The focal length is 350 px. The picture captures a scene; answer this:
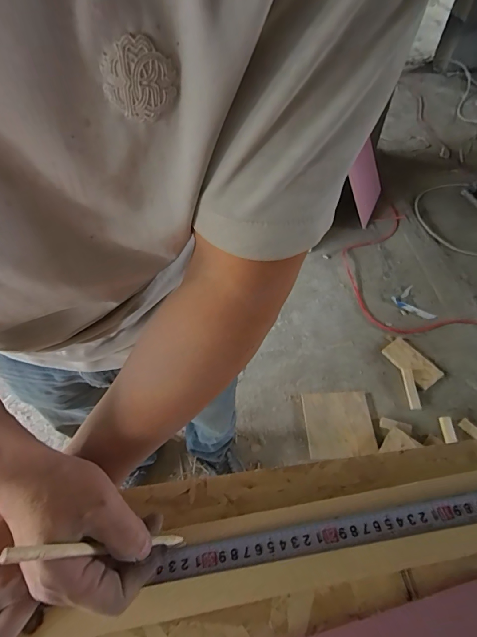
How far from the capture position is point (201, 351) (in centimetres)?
21.1

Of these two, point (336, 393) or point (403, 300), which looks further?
point (403, 300)

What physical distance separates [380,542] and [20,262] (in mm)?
325

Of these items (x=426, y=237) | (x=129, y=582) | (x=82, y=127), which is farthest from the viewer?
(x=426, y=237)

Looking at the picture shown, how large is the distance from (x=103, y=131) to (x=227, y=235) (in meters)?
0.071

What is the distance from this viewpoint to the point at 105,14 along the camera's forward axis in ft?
0.380

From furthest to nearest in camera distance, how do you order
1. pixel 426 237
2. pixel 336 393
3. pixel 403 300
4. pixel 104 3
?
pixel 426 237 > pixel 403 300 > pixel 336 393 > pixel 104 3

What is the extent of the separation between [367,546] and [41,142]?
1.130 ft

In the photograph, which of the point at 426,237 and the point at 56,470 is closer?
the point at 56,470

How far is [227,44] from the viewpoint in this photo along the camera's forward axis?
0.121 meters

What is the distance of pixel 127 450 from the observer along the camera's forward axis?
254 mm

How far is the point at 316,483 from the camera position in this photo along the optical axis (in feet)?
1.058

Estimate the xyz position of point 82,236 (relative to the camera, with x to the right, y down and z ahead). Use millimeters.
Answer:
(-89, -47, 198)

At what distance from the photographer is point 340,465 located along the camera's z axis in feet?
1.095

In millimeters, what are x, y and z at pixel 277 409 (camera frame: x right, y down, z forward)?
(136, 315, 1198)

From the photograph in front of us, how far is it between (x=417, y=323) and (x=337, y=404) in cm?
53.1

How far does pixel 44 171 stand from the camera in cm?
15.8

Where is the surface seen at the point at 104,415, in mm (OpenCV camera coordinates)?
(-103, 75, 266)

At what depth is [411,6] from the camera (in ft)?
0.431

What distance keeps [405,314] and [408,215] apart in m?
0.672

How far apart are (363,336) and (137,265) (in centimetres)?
130.4

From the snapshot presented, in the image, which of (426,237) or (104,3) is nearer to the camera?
(104,3)

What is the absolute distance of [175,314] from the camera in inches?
8.47
